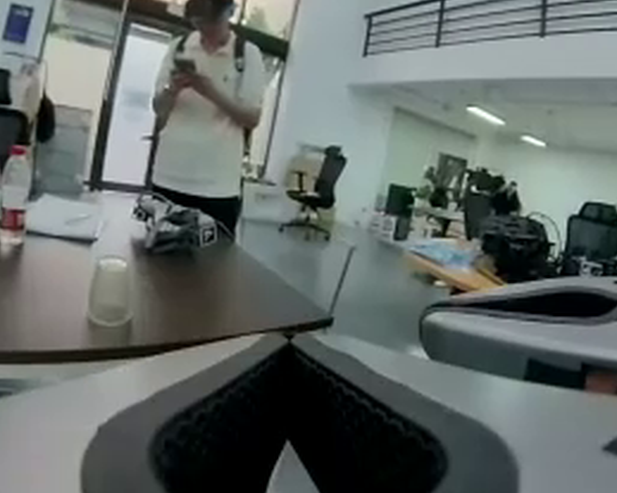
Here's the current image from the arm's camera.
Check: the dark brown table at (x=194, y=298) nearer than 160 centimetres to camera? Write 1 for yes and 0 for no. 1
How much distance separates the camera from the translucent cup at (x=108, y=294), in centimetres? 55.3 centimetres.
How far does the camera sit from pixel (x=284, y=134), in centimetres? 500.8 centimetres.
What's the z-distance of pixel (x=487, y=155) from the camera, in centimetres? 539.3 centimetres.
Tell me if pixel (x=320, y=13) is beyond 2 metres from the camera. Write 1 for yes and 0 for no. 1
